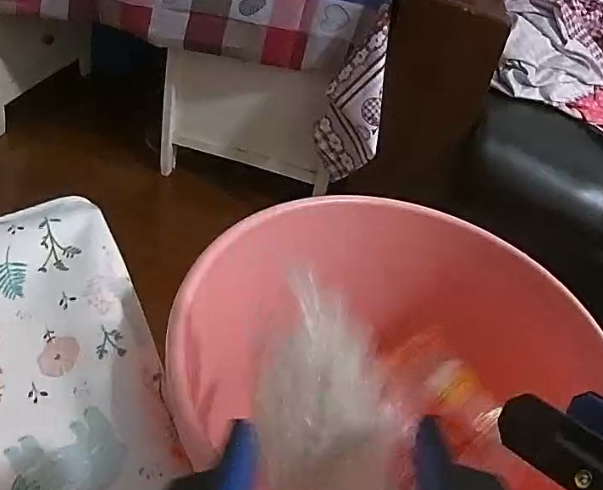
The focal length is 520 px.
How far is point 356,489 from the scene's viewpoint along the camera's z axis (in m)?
0.131

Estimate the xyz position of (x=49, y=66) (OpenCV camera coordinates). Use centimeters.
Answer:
(-72.6, -52.6, 131.8)

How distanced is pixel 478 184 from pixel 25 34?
1.169 meters

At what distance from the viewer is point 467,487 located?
0.087 metres

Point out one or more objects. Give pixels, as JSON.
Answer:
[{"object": "crumpled clear plastic wad", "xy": [334, 414]}, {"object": "blurred orange-and-yellow wrapper", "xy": [445, 380]}]

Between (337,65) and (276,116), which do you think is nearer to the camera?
(337,65)

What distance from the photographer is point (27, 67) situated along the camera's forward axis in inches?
48.18

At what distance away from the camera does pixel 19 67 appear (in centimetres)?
119.2

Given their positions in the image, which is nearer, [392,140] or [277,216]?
[277,216]

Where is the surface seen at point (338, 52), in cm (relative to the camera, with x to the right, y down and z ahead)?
(6.0, -34.0, 87.3)

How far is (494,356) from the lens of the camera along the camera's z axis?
30.5cm

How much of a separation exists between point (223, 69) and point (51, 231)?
0.795m

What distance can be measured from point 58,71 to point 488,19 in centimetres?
132.7

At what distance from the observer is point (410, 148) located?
2.886 ft

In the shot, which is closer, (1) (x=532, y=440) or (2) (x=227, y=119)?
(1) (x=532, y=440)

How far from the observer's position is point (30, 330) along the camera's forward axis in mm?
228

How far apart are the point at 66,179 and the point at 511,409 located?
3.805ft

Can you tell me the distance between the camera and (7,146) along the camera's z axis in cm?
118.1
